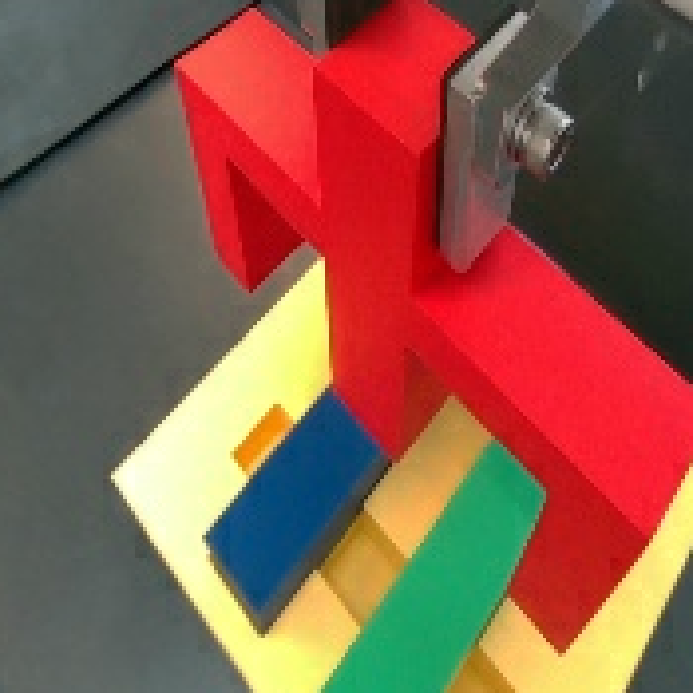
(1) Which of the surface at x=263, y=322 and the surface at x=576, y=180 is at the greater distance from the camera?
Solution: the surface at x=576, y=180
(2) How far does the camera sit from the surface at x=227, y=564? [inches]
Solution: 10.7 in
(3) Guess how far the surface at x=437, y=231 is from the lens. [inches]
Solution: 5.4 in
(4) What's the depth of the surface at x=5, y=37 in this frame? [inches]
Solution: 17.8 in
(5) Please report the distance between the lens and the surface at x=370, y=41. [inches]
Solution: 5.2 in
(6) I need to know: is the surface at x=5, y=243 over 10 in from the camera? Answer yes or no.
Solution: yes
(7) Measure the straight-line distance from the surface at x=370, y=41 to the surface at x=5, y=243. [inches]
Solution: 15.5 in
